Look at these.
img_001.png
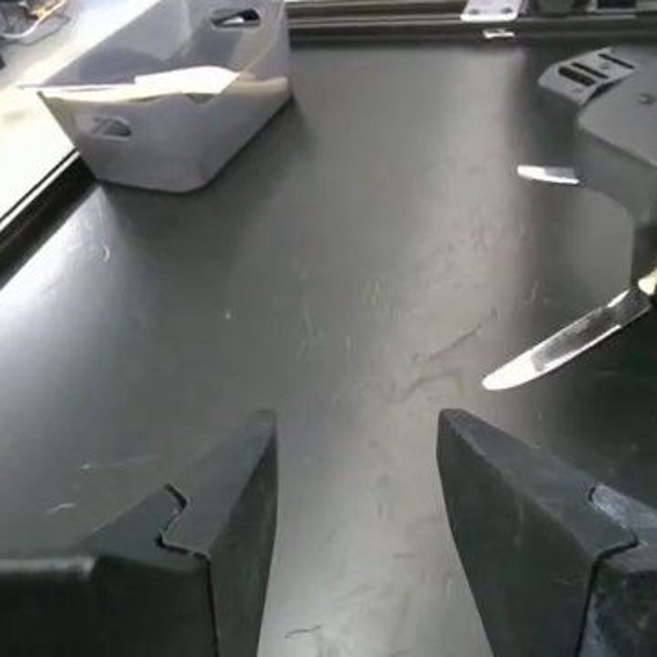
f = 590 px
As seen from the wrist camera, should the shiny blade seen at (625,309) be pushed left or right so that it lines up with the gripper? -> left
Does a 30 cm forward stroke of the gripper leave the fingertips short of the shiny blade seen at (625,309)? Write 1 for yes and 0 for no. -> 0
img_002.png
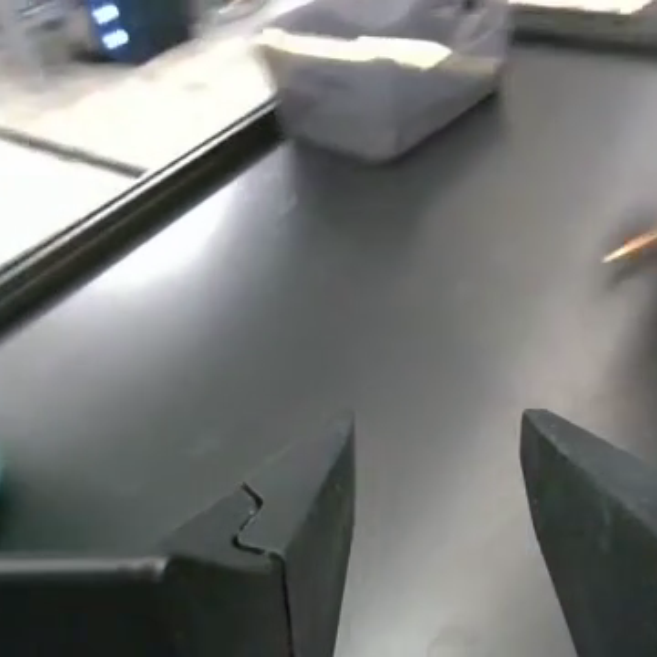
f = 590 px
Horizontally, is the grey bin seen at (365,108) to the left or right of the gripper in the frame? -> left
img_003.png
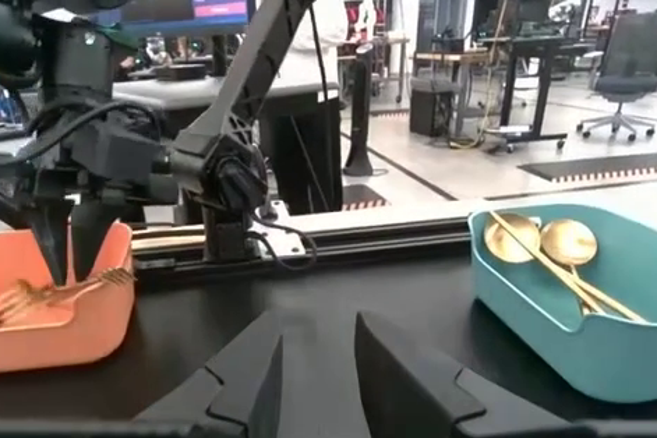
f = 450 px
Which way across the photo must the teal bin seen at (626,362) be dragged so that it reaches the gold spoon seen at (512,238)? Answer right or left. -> left
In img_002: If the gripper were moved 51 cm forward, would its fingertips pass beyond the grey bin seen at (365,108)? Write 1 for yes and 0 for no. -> 1
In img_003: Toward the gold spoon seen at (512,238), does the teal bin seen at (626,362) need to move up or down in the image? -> up
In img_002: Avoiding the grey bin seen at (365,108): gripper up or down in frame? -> down
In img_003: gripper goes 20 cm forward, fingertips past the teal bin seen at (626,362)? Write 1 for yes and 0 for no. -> 1
